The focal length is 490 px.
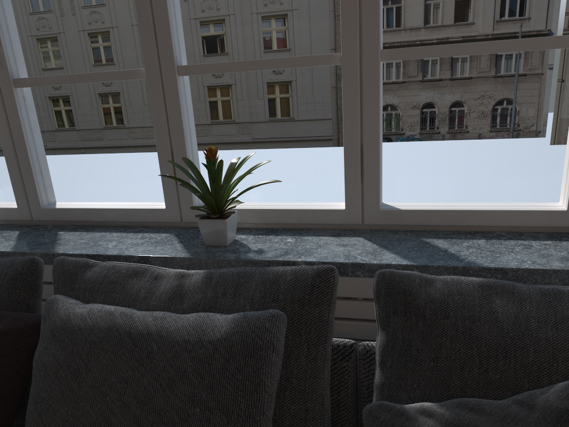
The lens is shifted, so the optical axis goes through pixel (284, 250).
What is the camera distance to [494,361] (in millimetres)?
1031

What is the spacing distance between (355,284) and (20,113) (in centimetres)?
146

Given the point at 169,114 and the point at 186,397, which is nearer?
the point at 186,397

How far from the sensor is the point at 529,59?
46.5 m

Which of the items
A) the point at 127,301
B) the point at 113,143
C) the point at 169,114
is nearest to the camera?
the point at 127,301

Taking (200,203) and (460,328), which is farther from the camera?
(200,203)

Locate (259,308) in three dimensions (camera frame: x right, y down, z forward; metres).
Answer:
(-0.06, 0.14, 1.20)

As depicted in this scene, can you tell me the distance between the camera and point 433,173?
4577 centimetres

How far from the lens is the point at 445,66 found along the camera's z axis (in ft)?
165

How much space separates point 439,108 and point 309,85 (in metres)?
14.3

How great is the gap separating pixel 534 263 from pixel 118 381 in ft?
3.64

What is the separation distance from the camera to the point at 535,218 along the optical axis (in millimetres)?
1551

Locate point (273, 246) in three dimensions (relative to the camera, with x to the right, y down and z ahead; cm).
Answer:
(-4, -1, 160)

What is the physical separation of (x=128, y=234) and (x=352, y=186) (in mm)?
849

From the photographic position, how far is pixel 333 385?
1.28 m

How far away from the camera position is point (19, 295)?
55.3 inches

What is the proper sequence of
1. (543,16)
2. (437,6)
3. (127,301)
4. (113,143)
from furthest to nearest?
(113,143), (437,6), (543,16), (127,301)

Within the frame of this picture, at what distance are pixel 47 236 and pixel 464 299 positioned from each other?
1.55 metres

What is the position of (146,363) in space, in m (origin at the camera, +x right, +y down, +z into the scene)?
(-0.32, 0.26, 1.13)

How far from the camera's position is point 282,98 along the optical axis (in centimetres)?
5579

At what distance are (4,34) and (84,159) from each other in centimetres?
4392

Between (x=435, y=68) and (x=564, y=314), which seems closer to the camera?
(x=564, y=314)

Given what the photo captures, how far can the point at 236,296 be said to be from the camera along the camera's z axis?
124cm
